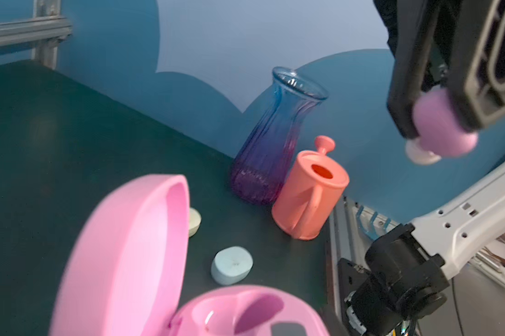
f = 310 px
Width across the coral plastic can, please.
8.9 cm
closer one? the closed blue case / the coral plastic can
the closed blue case
